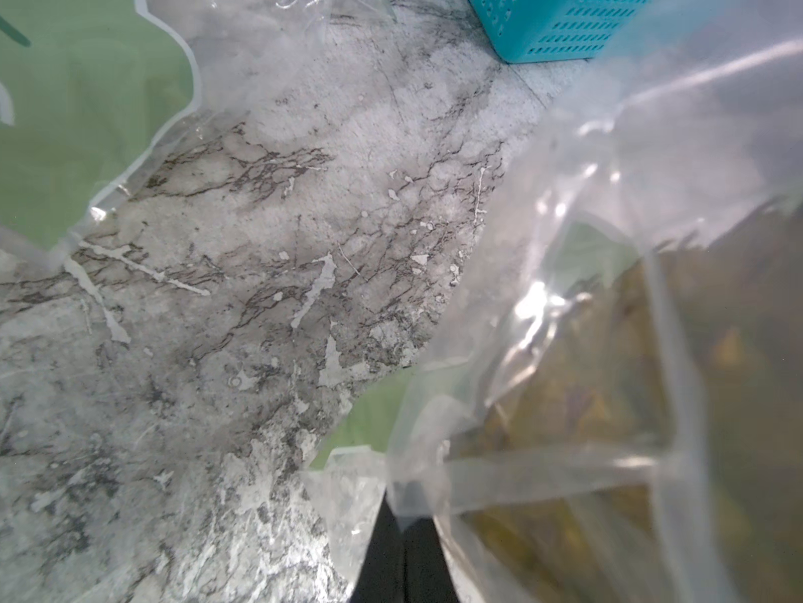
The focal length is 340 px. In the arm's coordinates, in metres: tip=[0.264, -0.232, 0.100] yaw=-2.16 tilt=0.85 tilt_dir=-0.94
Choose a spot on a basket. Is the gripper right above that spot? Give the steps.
Basket: pixel (536, 30)
Spot straight below the gripper: (337, 464)
Gap right in the image: about 0.134 m
Gap up in the image: about 0.299 m
Image right, in the arm's axes = (cos(yaw), sin(yaw)) = (cos(-2.16), sin(-2.16)) = (-0.556, -0.831)
Image up, in the arm's axes = (-sin(yaw), cos(yaw)) = (0.831, -0.556)
Move = gap right * image right + gap up * image up = 0.134 * (-0.556, -0.831) + 0.299 * (0.831, -0.556) = (0.174, -0.278) m
Goal = tip + move = (0.264, -0.232) + (0.174, -0.278) = (0.438, -0.510) m
Length of the move = sqrt(0.174^2 + (-0.278)^2) = 0.328 m
Lined up (within 0.02 m)? 0.328 >= 0.02, so no
